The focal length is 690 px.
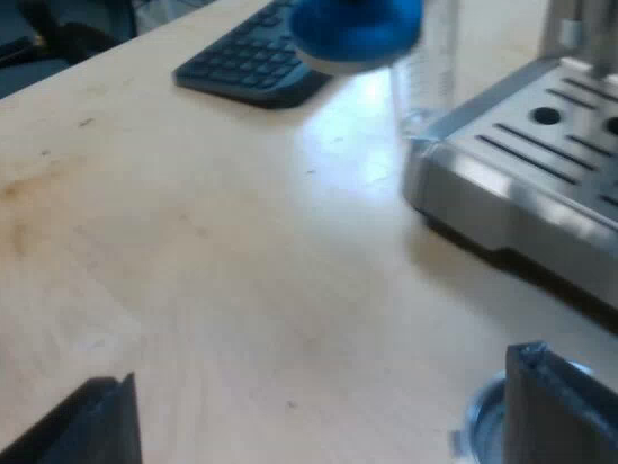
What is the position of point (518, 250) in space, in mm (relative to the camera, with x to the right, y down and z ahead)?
(113, 10, 371)

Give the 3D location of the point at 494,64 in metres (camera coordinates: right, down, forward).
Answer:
(0.151, -0.135, 0.565)

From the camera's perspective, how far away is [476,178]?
15.03 inches

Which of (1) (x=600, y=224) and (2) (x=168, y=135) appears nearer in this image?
(1) (x=600, y=224)

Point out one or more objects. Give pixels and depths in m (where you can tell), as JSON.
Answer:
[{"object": "measuring glass", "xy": [426, 52]}, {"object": "dark keyboard", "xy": [252, 52], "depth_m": 0.607}, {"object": "steel drip tray", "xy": [573, 164], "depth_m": 0.373}, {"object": "blue tamper", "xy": [357, 25], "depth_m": 0.248}, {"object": "metal holder", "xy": [482, 434]}]

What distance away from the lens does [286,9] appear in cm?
66.8

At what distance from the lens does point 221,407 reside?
0.35m

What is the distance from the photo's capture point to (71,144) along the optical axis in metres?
0.56

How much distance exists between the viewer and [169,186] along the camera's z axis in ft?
1.66

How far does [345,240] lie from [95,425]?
0.35 m

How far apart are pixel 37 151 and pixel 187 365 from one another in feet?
0.91

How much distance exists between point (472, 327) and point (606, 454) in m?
0.30

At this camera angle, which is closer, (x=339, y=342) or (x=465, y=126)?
(x=339, y=342)

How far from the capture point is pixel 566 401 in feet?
0.30

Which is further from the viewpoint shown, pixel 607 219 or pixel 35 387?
pixel 35 387

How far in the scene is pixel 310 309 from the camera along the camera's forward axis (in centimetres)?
39.7

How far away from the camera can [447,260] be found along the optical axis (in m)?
0.41

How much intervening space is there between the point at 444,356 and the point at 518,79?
196mm
